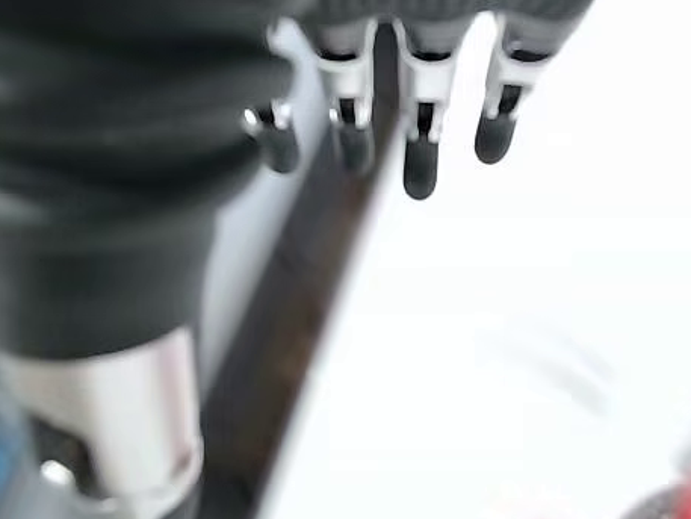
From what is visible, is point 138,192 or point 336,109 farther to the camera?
point 336,109

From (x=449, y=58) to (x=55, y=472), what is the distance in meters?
0.13

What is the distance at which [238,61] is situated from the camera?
5.9 cm

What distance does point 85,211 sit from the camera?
62 millimetres

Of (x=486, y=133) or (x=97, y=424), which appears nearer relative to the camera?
(x=97, y=424)

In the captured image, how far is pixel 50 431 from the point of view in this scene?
89 mm

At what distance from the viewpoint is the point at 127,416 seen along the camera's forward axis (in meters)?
0.09

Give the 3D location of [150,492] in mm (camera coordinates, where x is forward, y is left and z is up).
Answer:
(107, 44, -53)

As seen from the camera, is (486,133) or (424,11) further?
(486,133)

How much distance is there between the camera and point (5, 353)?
7.6 cm

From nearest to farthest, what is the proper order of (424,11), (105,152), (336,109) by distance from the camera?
1. (105,152)
2. (424,11)
3. (336,109)

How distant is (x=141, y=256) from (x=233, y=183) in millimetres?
17

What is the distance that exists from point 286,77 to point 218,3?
15 mm

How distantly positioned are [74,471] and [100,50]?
0.08m

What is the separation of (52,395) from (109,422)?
1.4cm

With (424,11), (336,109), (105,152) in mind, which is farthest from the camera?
(336,109)

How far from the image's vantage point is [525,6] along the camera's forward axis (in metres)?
0.08

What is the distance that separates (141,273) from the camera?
0.07 meters

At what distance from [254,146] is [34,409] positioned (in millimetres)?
62

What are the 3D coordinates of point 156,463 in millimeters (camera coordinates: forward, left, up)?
(103, 41, -45)

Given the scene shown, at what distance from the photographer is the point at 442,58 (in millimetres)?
126

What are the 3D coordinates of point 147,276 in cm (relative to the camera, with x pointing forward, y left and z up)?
(7.2, 3.0, -0.3)

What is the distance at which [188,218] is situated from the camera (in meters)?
0.07
